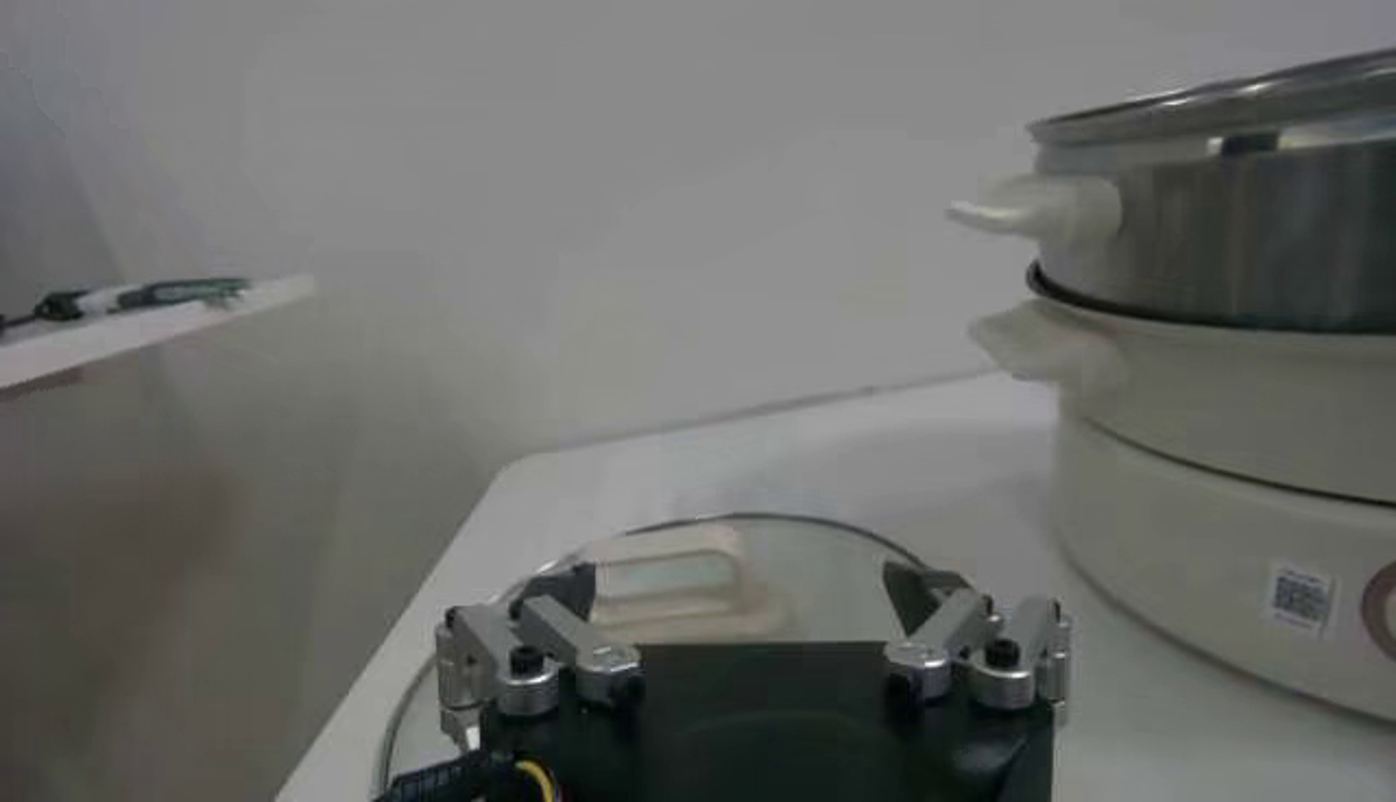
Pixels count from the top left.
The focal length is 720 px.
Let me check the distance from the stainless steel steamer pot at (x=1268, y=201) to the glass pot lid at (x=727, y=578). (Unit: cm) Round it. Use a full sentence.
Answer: A straight line from the stainless steel steamer pot at (x=1268, y=201) to the glass pot lid at (x=727, y=578) would be 25 centimeters long.
